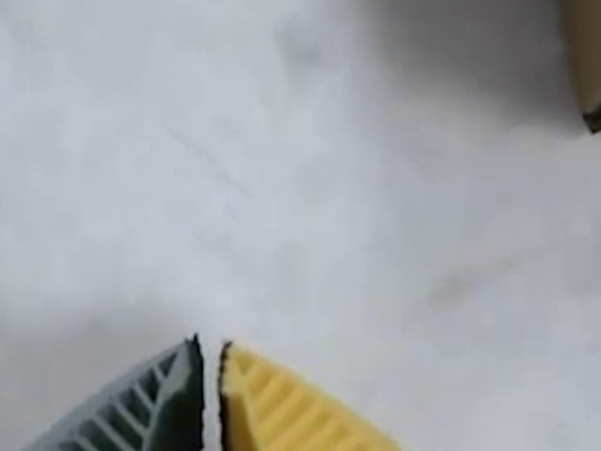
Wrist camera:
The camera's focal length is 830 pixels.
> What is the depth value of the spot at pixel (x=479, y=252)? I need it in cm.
14.5 cm
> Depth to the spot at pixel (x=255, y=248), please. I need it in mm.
146 mm
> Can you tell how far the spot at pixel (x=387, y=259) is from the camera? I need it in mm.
145 mm
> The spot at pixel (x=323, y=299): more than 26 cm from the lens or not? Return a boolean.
false
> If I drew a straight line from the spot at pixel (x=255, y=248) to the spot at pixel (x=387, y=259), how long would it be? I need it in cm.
2.3 cm
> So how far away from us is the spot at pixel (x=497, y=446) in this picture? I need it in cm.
14.3 cm
